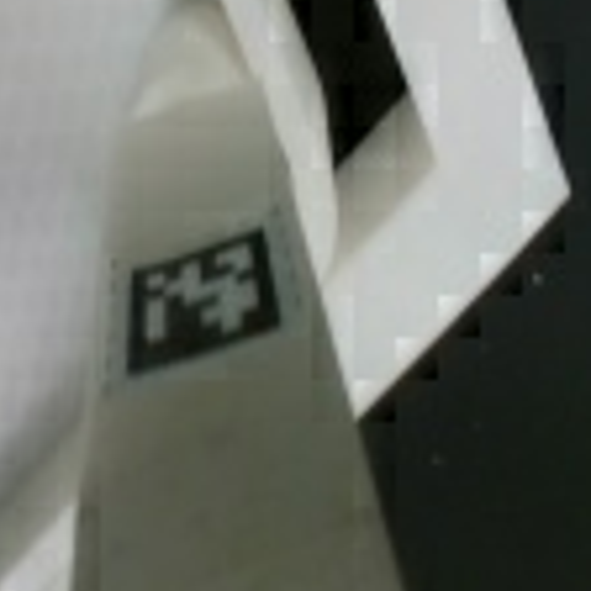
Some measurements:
> Looking at this photo, what's the depth of pixel (482, 419) in centimeters? Round it. Answer in a sentence.
Along the camera's viewing axis, pixel (482, 419) is 23 centimeters out.
> What distance separates pixel (218, 519) from pixel (482, 419) in centimeters? Round it. Answer in a sentence.
Pixel (482, 419) lies at a distance from pixel (218, 519) of about 16 centimeters.
> Estimate the real-world distance between pixel (23, 303) and pixel (277, 29). I need it in centimeters. Round it. Answer in a sentence.
The estimated distance from pixel (277, 29) to pixel (23, 303) is 8 centimeters.
> Pixel (498, 424) is further than pixel (218, 519) by how much in centimeters? Round it. Answer in a sentence.
With pixel (218, 519) set to zero depth, pixel (498, 424) sits at 14 centimeters.
> Is it the case that pixel (277, 29) is closer to the camera than pixel (23, 303)? (yes/no)
yes
> Measure the straight-line distance from pixel (535, 398) to pixel (498, 424). I need it in centimeters. Round it. Answer in a sentence.
distance from pixel (535, 398) to pixel (498, 424) is roughly 1 centimeter
> What's the camera depth reading for pixel (65, 561) in centimeters? Round it. Answer in a sentence.
In this image, the depth of pixel (65, 561) is roughly 20 centimeters.
